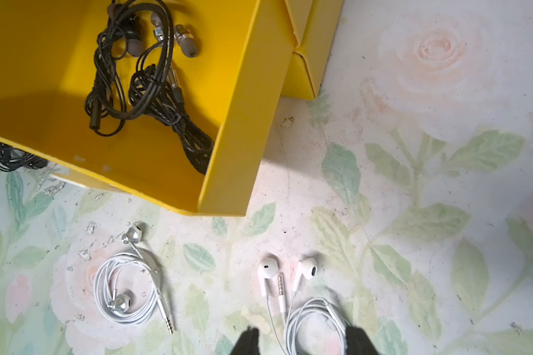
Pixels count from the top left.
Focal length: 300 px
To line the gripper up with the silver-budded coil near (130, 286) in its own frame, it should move 0.157 m left and 0.127 m down.
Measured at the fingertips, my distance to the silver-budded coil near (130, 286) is 0.246 m.
